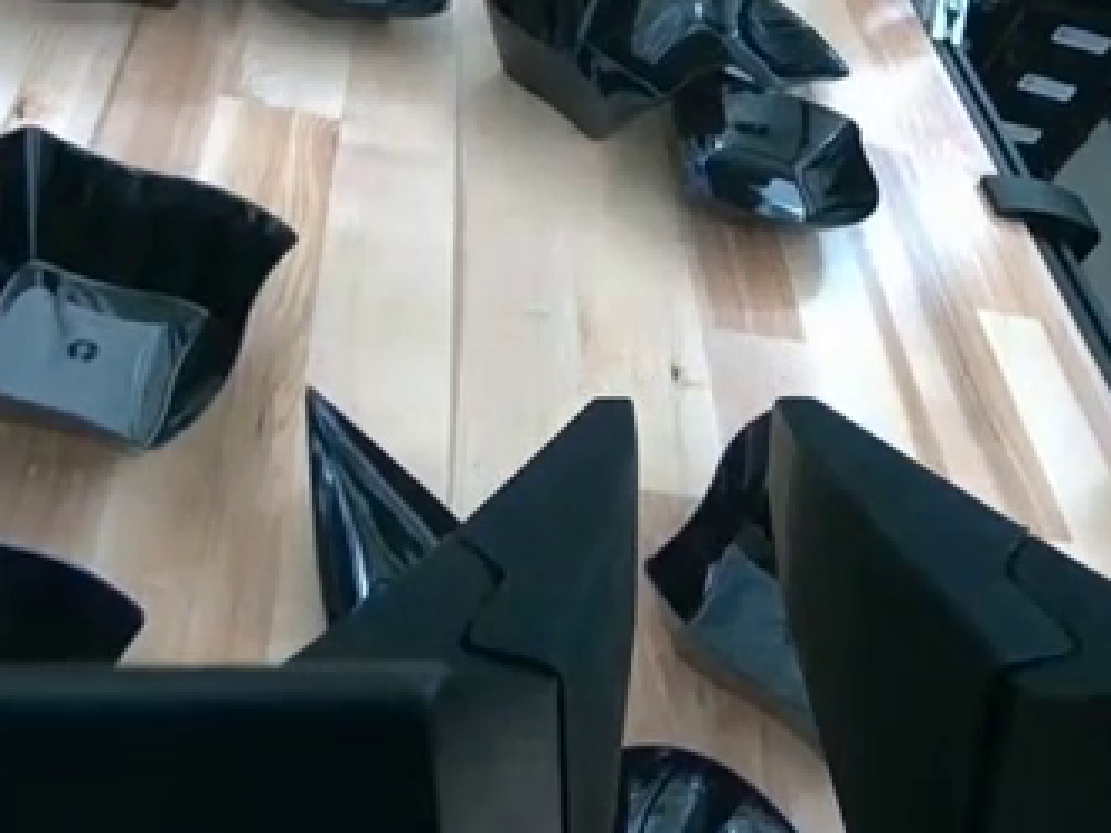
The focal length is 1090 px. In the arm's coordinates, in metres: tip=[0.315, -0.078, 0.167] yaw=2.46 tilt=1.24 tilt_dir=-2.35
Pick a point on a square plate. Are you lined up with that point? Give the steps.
Square plate: pixel (62, 290)
Where the gripper would land if it went straight down: below the image
Offset right in the image: about -0.129 m
Offset up in the image: about 0.162 m
Image right, in the arm's axes = (cos(yaw), sin(yaw)) = (cos(2.46), sin(2.46)) = (-0.777, 0.630)
Image up, in the arm's axes = (-sin(yaw), cos(yaw)) = (-0.630, -0.777)
Move = offset right * image right + offset up * image up = -0.129 * (-0.777, 0.630) + 0.162 * (-0.630, -0.777) = (-0.002, -0.207) m
Target = tip + move = (0.315, -0.078) + (-0.002, -0.207) = (0.313, -0.285) m
Distance to move = sqrt((-0.002)^2 + (-0.207)^2) = 0.207 m
Lined up (within 0.02 m)? 0.207 >= 0.02, so no
